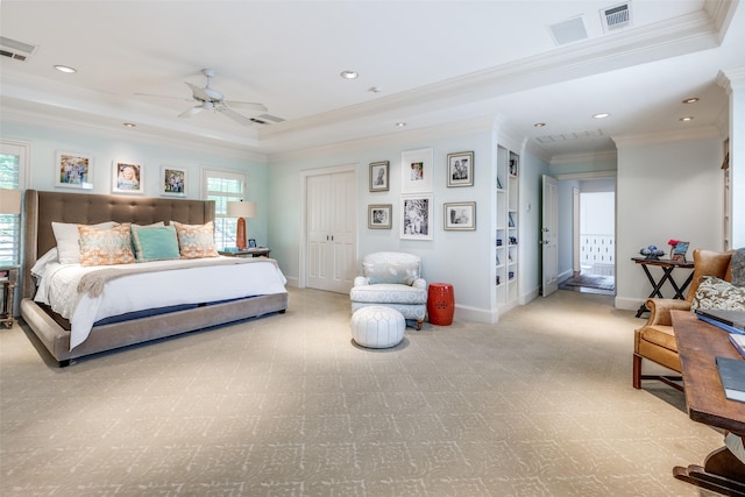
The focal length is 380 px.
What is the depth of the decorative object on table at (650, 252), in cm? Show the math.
Opposite edges: (638, 253), (664, 253)
True span ≈ 34.5 cm
Span in the image = 664 - 638 = 26 px
Distance = focal length * true span / span in the image = 380 * 34.5 / 26 = 504.2 cm
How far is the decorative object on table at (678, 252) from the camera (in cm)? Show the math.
Opposite edges: (678, 239), (678, 262)
True span ≈ 27.9 cm
Span in the image = 262 - 239 = 23 px
Distance = focal length * true span / span in the image = 380 * 27.9 / 23 = 461.0 cm
